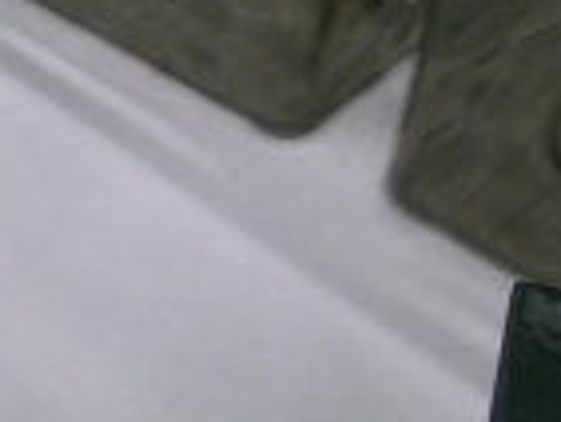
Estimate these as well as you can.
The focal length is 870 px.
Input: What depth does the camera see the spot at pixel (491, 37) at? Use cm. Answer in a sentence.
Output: The estimated depth of the spot at pixel (491, 37) from the camera is 17.7cm.
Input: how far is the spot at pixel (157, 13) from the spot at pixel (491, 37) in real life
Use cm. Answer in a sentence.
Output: In the real scene, the spot at pixel (491, 37) and the spot at pixel (157, 13) are separated by 9.5cm, point to point.
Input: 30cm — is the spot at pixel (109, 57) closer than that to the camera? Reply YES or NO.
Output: YES
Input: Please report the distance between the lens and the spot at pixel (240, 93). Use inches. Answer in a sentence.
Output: The spot at pixel (240, 93) appears at a camera distance of 9.1in.
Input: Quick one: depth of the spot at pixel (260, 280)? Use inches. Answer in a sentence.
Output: From where the picture was taken, the spot at pixel (260, 280) is about 7.8in away.
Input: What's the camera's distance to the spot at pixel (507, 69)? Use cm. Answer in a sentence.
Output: The depth of the spot at pixel (507, 69) is 17.8cm.
